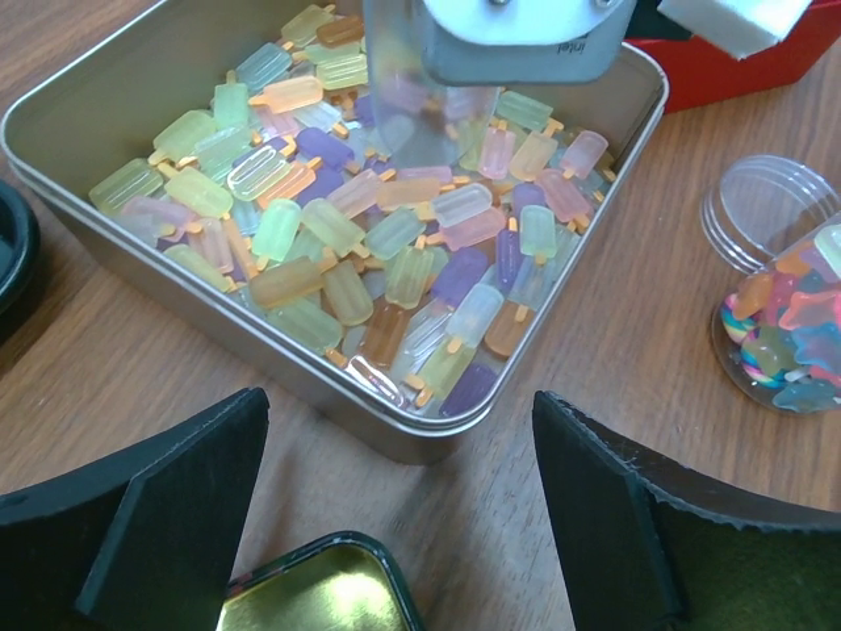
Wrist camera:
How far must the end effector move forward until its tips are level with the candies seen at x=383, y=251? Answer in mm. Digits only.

85

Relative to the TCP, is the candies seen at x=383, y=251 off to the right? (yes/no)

no

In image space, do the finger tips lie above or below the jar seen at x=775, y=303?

below

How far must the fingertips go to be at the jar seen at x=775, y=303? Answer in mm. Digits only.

152

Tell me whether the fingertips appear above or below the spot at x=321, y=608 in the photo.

above

